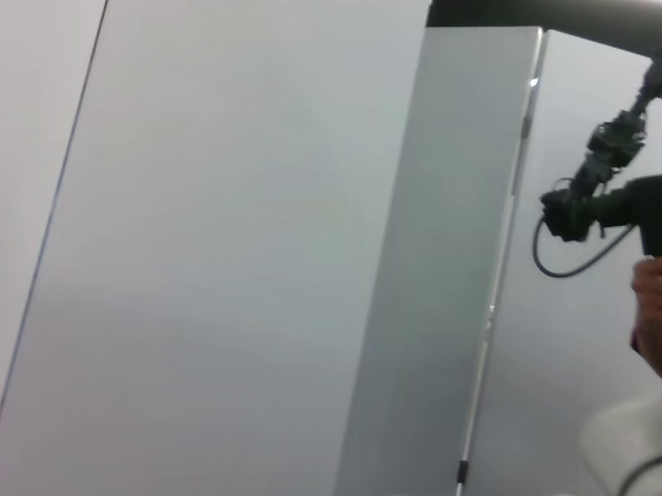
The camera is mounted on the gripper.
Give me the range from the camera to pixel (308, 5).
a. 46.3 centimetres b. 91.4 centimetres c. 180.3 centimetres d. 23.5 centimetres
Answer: b
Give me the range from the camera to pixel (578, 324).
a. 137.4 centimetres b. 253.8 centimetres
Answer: a
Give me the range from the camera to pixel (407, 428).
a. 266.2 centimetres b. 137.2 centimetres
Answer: b
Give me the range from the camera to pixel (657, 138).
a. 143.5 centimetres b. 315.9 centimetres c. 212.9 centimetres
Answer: a
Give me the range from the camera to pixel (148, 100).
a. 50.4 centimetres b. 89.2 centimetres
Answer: b
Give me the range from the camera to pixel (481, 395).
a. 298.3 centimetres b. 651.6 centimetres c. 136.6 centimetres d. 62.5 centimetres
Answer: c
